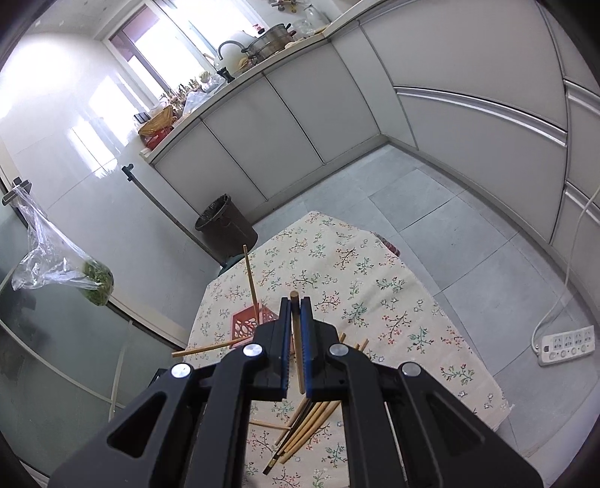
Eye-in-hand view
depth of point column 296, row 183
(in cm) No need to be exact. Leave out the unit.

135

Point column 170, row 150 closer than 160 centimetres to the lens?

Yes

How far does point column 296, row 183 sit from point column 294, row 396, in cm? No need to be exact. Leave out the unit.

120

